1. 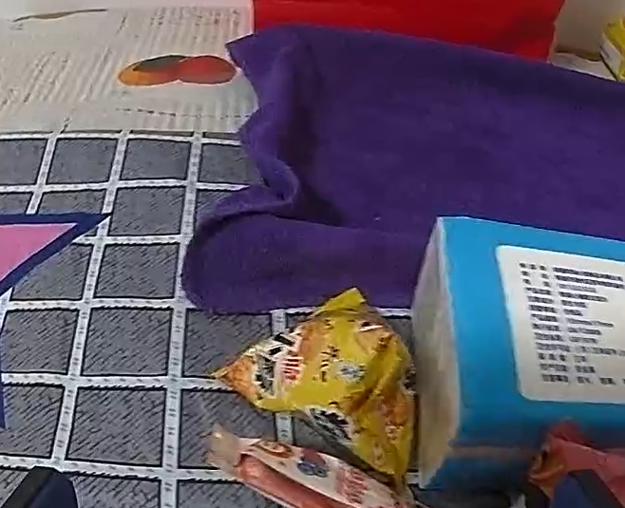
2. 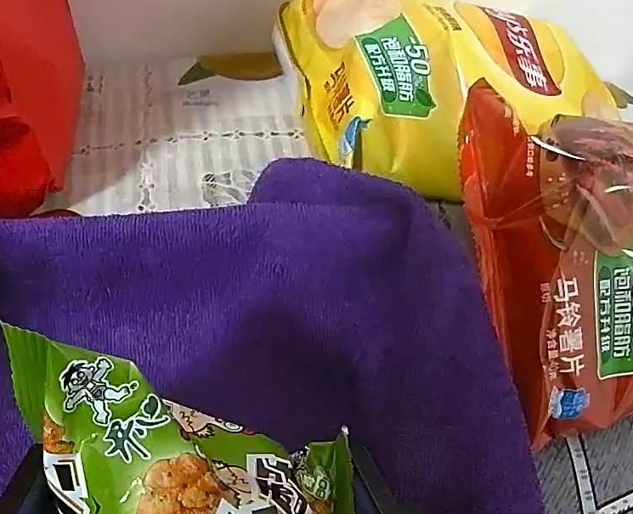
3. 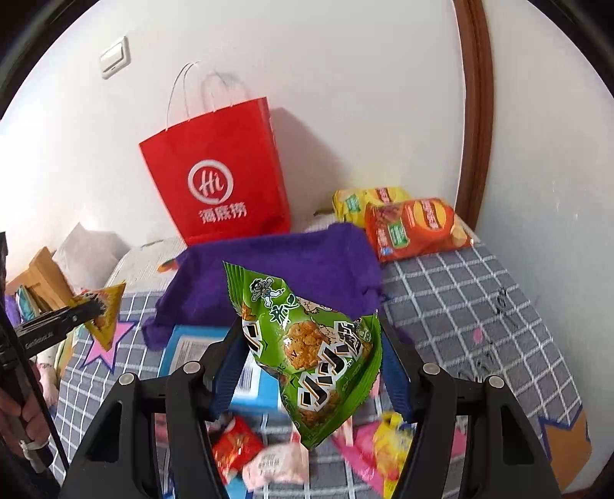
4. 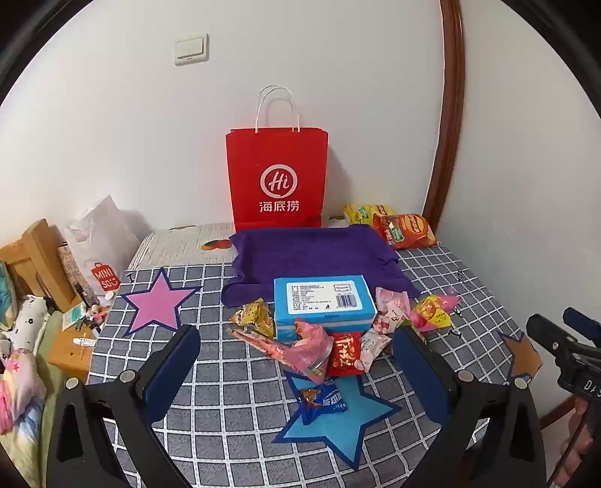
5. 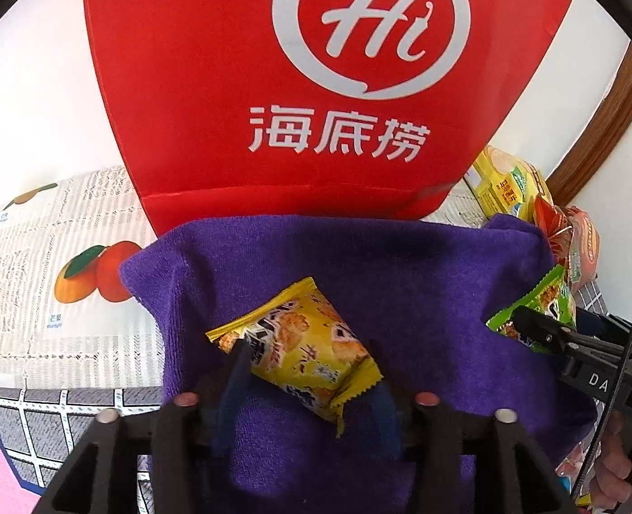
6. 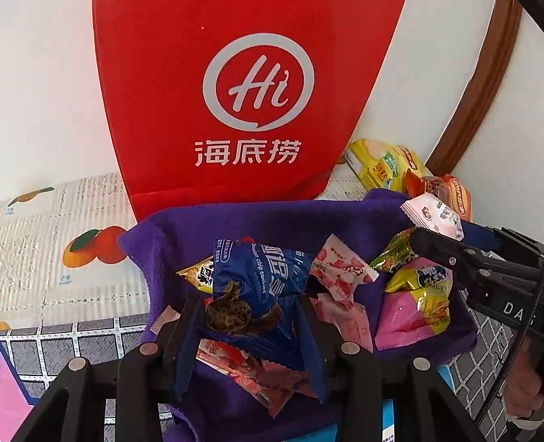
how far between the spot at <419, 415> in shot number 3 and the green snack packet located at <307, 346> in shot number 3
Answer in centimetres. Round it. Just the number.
5
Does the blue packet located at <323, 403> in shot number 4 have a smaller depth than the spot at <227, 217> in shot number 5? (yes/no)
no
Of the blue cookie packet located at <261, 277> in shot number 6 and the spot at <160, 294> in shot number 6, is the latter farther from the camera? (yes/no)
yes
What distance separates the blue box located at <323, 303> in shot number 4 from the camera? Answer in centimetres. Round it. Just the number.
35
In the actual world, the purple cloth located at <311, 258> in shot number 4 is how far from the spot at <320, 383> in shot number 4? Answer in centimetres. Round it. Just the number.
30
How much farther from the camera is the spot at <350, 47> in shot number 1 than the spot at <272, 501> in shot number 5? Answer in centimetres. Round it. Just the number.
27
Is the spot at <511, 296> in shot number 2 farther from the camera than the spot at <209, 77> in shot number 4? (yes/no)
no
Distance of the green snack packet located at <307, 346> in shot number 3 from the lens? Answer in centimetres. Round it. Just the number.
9
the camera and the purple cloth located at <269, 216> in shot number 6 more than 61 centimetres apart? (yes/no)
no
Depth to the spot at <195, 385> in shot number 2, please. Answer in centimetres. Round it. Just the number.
15
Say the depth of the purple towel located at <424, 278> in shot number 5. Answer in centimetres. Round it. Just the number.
19
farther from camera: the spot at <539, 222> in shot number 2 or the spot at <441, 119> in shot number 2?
spot at <441, 119> in shot number 2
